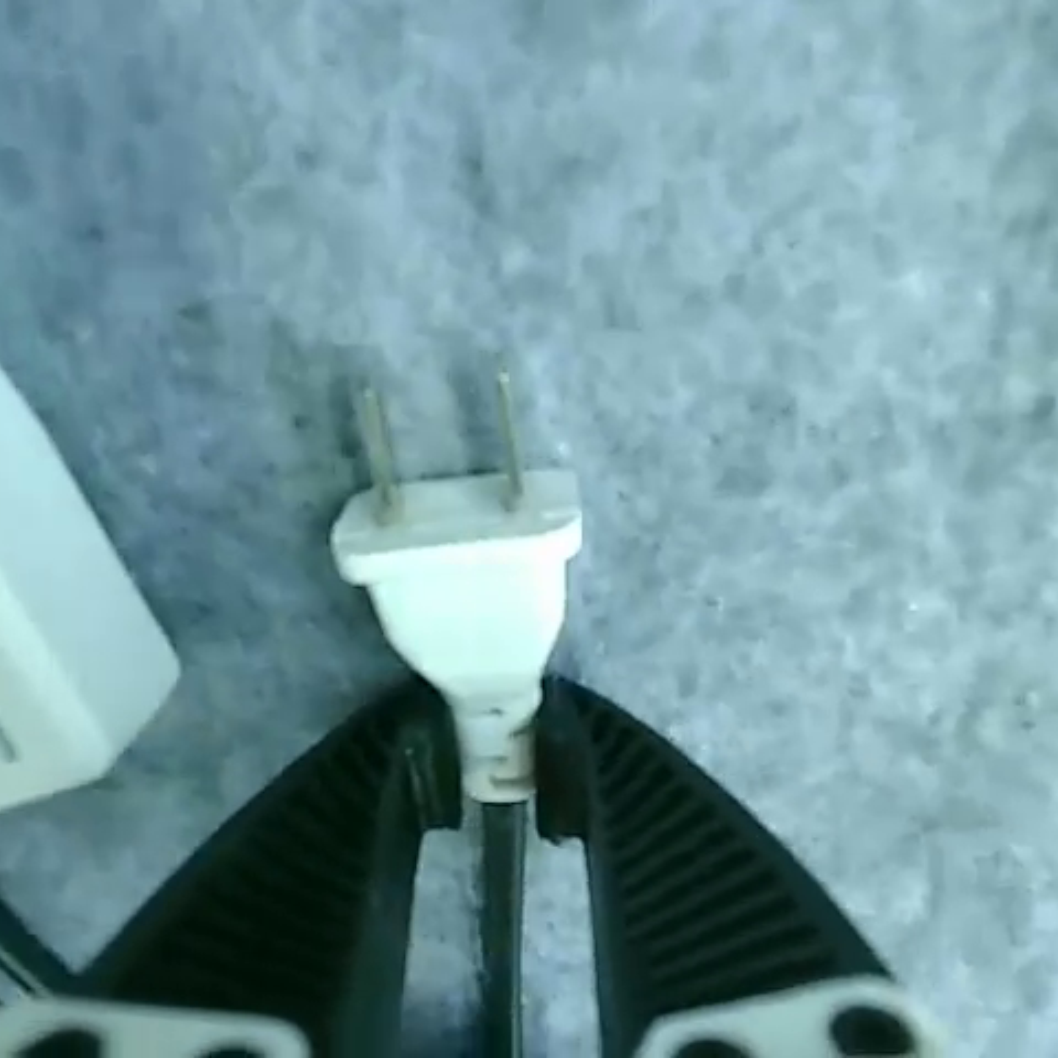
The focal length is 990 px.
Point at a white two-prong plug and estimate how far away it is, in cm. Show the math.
Location: (461, 560)
Endpoints: (336, 558), (565, 602)
Size in pixels = √((565 − 336)² + (602 − 558)²) = 233 px
Real size ≈ 2.4 cm
Distance = focal length × real size / size in pixels = 990 × 2.4 / 233 = 10.2 cm
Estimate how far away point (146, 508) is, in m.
0.109
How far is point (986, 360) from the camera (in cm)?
9.8
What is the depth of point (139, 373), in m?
0.102
